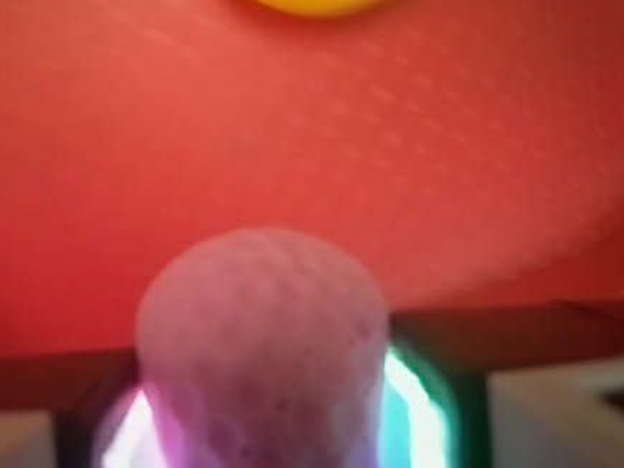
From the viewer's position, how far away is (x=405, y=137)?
123mm

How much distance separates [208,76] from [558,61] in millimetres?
97

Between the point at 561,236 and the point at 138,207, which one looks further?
the point at 561,236

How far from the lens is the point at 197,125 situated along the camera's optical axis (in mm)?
107

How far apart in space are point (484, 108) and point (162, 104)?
0.274 ft

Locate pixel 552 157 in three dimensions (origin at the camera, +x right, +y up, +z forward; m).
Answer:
(0.069, 0.022, 0.138)

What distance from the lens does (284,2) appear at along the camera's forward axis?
0.10m

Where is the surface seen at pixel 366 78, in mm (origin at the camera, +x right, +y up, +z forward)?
(14, 38, 116)

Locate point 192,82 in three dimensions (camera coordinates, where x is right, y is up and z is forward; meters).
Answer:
(-0.027, 0.034, 0.105)

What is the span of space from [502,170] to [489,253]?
24 millimetres

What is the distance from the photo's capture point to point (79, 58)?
0.316 feet

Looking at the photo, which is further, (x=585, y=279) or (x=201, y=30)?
(x=585, y=279)

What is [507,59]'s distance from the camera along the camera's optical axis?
126 millimetres

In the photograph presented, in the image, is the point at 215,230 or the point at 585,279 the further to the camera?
the point at 585,279

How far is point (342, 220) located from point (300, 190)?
0.01 m

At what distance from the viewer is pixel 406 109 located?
0.398 feet

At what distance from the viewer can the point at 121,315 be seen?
4.39 inches

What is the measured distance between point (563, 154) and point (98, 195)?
127 millimetres

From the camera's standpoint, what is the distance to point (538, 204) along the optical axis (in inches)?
5.51

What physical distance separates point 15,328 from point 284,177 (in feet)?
0.24

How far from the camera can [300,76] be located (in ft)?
0.36
